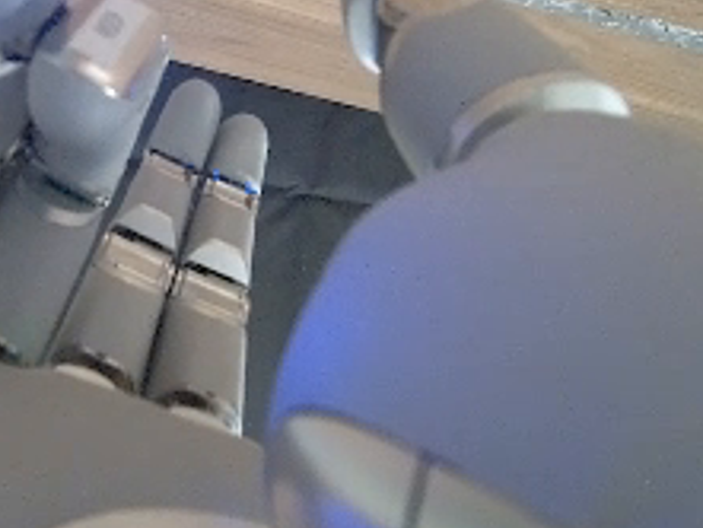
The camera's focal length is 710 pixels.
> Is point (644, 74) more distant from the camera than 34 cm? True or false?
True.
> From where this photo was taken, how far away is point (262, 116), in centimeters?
Close to 59.5 cm.
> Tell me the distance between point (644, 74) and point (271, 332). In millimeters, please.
Just about 319 mm.
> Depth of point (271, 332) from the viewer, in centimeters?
Its depth is about 62.1 cm.
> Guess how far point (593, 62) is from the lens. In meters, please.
Roughly 0.446 m from the viewpoint.
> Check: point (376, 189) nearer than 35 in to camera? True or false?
True.
